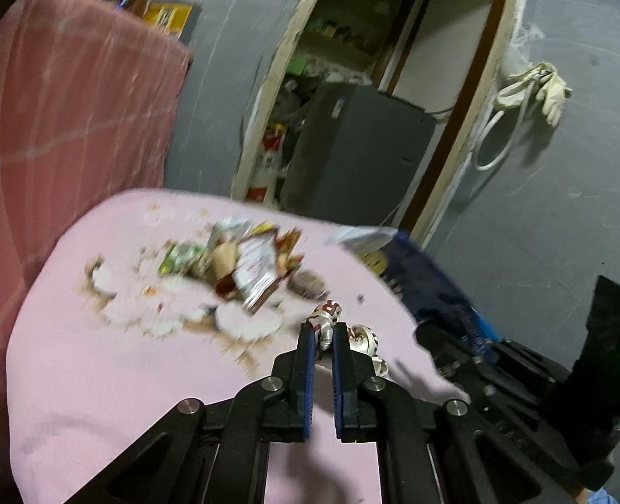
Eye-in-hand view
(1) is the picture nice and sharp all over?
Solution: no, it's a bit soft and blurry in places.
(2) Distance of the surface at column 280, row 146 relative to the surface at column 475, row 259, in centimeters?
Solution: Best guess: 127.6 centimetres.
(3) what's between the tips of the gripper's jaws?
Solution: a small shiny wrapped item
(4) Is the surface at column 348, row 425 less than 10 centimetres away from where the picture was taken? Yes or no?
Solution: Yes.
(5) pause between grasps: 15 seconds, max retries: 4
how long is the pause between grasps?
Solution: the pause between grasps is 15 seconds.
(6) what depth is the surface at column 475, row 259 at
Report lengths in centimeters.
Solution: 86.4 centimetres from the camera.
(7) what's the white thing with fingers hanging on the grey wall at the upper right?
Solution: glove
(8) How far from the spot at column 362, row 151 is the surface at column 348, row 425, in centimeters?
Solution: I'd say 120.7 centimetres.
